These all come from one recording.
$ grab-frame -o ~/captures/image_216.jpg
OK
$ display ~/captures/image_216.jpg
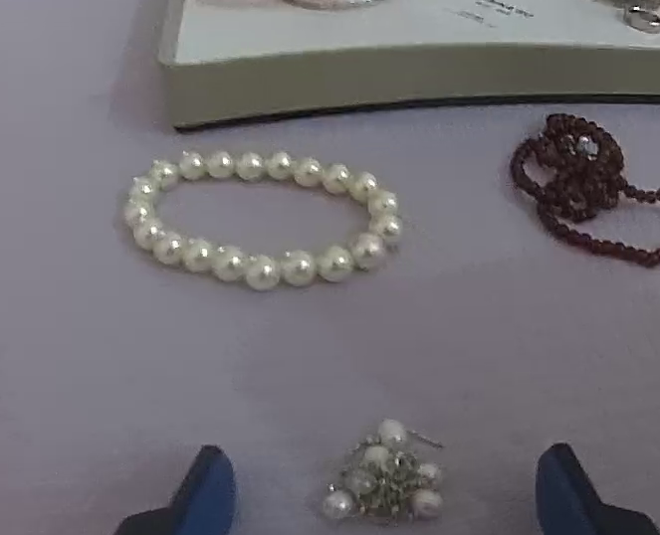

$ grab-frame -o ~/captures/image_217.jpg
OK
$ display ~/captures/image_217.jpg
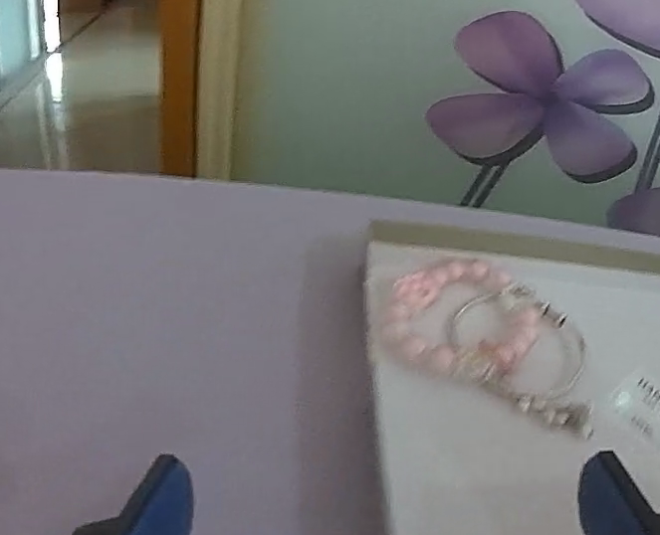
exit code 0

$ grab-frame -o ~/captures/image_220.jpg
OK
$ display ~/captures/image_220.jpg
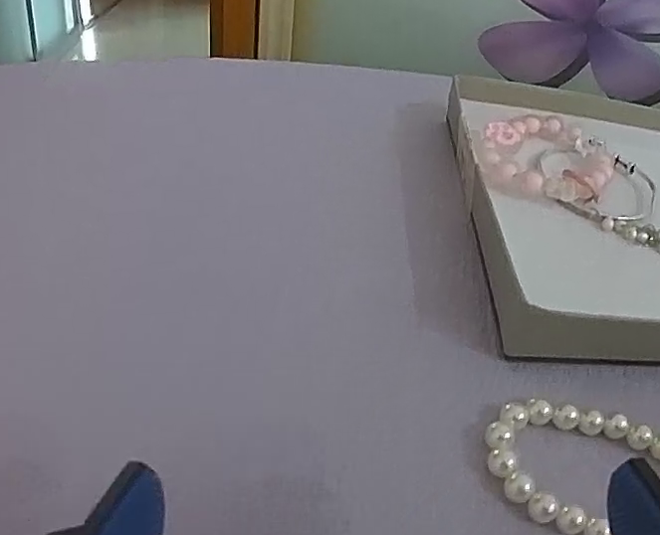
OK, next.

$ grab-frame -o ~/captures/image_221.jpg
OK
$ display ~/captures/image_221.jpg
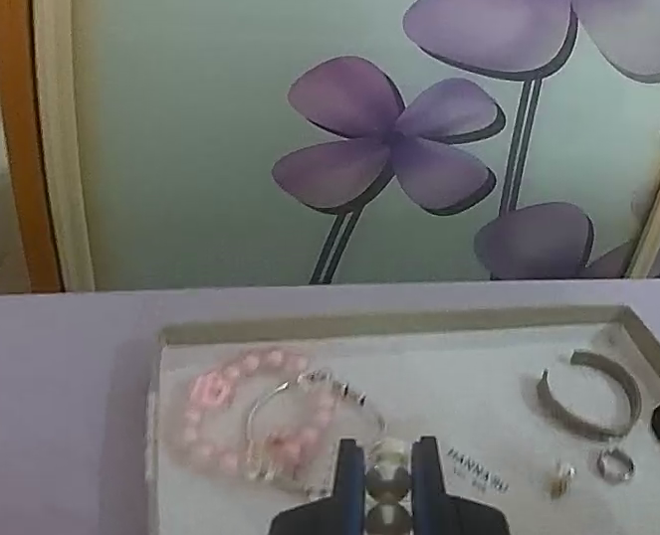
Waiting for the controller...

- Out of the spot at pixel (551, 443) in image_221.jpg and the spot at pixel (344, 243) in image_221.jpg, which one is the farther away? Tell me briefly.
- The farther one is the spot at pixel (344, 243) in image_221.jpg.
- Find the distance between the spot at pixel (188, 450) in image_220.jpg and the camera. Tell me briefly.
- About 17.7 cm from the camera.
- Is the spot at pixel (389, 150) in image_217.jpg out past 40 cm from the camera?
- Yes
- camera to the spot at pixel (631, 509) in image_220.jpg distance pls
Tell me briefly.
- The spot at pixel (631, 509) in image_220.jpg sits about 9.3 cm away.
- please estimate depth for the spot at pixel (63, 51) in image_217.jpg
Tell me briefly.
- About 264.0 cm.
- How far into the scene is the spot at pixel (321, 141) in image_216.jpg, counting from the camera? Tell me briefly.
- Close to 20.4 cm.
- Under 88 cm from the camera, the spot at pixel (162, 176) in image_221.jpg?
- Yes
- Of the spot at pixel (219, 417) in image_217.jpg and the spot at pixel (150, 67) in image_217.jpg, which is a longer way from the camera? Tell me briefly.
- The spot at pixel (150, 67) in image_217.jpg lies farther out.
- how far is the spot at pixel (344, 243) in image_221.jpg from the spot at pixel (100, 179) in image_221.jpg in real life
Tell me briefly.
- approx 32.1 cm
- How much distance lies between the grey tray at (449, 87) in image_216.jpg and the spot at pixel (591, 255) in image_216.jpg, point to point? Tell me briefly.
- 8.2 cm or so.
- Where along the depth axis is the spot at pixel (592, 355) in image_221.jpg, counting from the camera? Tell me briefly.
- I'd estimate 35.6 cm.
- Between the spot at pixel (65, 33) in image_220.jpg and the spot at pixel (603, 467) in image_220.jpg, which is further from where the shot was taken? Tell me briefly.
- The spot at pixel (65, 33) in image_220.jpg sits farther back.
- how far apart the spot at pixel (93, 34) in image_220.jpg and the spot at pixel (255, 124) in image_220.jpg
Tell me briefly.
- roughly 269.7 cm
